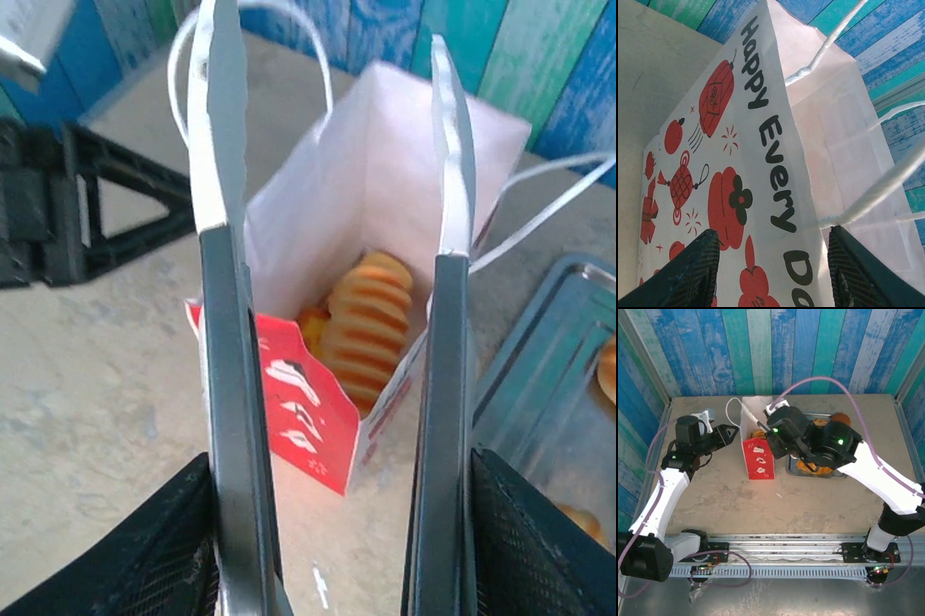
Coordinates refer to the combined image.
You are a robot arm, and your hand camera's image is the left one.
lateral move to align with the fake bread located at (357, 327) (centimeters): 1.0 right
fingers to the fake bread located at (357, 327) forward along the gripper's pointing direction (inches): 10.6
